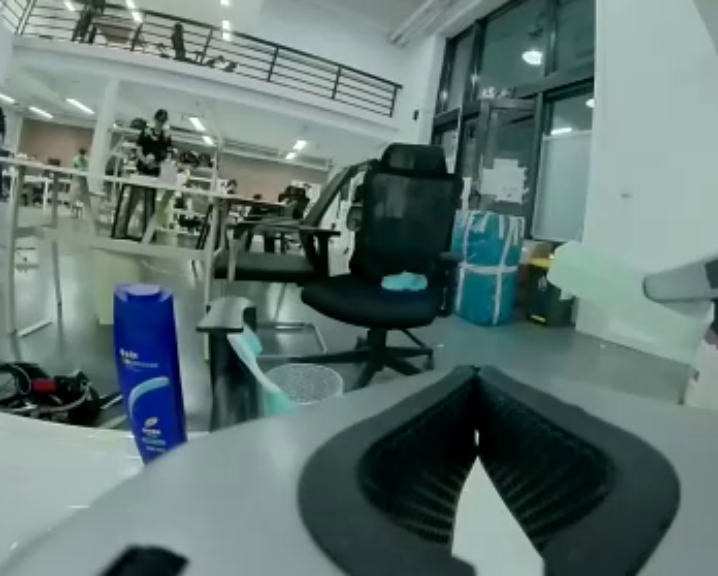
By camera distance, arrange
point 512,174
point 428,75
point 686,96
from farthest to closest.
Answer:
point 428,75
point 512,174
point 686,96

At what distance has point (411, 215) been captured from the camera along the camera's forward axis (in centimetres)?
142.0

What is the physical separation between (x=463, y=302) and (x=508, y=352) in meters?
0.662

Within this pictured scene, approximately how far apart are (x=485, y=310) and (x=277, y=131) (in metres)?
5.144

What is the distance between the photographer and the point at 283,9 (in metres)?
4.297

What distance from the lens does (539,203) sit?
2.895 m

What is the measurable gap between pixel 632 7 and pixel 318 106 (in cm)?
470.6

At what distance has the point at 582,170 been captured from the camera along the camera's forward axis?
2.348 metres

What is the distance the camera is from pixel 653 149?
4.741ft

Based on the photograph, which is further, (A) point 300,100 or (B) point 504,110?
(A) point 300,100

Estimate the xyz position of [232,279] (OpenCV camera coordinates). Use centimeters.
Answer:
(-53.5, -2.3, 137.4)

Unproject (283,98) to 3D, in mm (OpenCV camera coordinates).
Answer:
(-1387, -2937, 4610)

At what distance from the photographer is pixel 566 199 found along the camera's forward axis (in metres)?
2.566

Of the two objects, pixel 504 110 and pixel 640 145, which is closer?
pixel 640 145

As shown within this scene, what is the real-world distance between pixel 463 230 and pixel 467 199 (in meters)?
2.007

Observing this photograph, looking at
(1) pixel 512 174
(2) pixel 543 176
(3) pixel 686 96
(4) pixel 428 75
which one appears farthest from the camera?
(4) pixel 428 75

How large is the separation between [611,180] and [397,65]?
5124 mm

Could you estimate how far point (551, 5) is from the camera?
7.543 ft

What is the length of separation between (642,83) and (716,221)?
4.291ft

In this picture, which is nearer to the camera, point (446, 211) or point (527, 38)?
point (446, 211)

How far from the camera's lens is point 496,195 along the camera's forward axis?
352.5 centimetres

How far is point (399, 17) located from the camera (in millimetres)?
4551

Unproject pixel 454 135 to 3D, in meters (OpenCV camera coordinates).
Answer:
(1.395, -2.374, 4.295)
